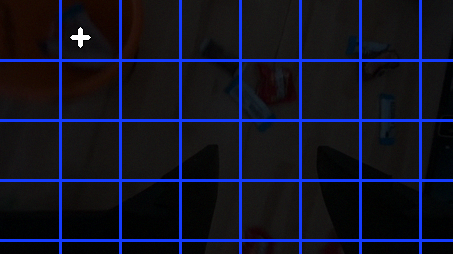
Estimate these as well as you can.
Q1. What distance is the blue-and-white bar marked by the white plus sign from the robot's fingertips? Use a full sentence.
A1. The distance from the fingertips to the blue-and-white bar marked by the white plus sign is 32.3 cm.

